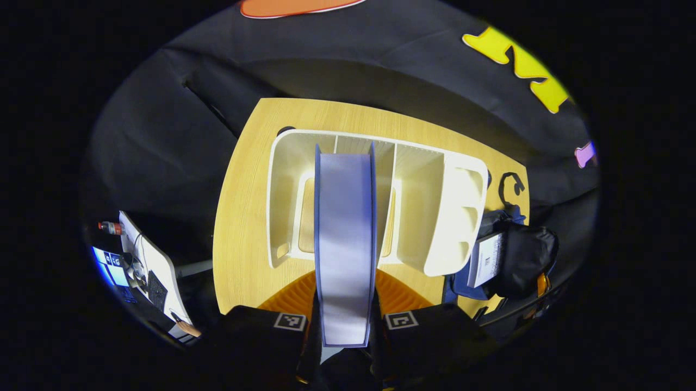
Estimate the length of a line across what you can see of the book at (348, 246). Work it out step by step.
True size ≈ 4.0 cm
Edges: (314, 246), (376, 246)
Size in pixels = 376 - 314 = 62 px
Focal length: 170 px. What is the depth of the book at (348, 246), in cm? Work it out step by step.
Distance = focal length · true size / size in pixels = 170 · 4.0 / 62 = 11.0 cm
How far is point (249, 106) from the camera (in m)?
0.46
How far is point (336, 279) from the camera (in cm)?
10.4
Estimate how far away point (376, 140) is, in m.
0.21
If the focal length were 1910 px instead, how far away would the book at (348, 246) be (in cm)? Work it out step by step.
Distance = focal length · true size / size in pixels = 1910 · 4.0 / 62 = 123.2 cm
